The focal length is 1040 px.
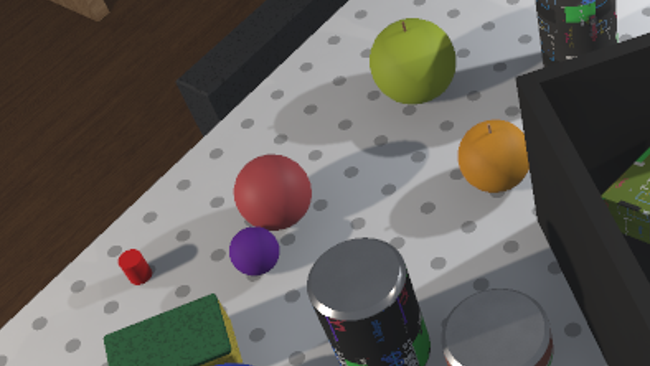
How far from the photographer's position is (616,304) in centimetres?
67.2

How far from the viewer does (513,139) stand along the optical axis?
0.89 m

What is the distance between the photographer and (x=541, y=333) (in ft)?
2.54

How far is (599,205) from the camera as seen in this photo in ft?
2.20

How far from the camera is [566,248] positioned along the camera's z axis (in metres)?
0.79

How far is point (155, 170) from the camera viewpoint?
237.4cm

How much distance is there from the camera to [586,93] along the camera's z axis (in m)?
0.78

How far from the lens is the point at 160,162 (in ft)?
7.83

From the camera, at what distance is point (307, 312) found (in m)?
0.89
